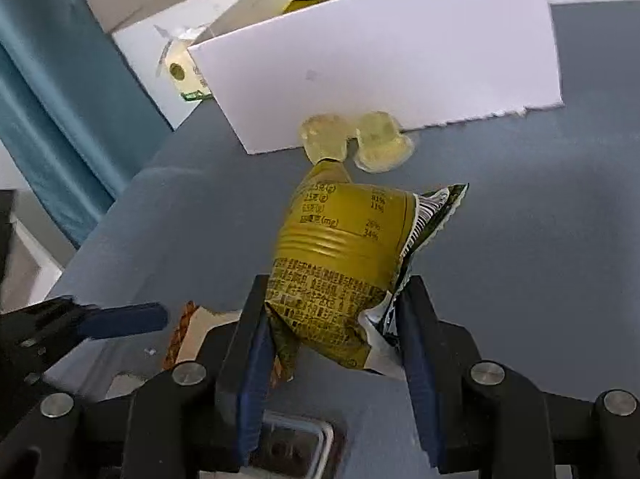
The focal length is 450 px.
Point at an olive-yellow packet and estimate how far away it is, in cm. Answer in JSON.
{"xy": [348, 242], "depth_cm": 10.2}
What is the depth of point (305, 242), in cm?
10.4
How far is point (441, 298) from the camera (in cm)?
22.4
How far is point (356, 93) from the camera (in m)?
0.34
